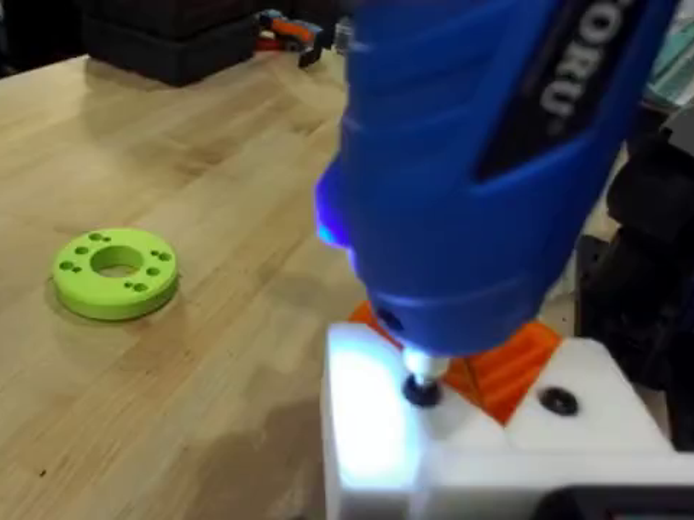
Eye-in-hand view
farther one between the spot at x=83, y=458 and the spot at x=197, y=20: the spot at x=197, y=20
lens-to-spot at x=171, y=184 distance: 514 millimetres
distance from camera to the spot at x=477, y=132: 102 millimetres
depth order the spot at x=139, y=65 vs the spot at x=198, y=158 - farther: the spot at x=139, y=65
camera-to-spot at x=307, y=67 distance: 886 millimetres
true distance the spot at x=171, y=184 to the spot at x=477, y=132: 462 millimetres
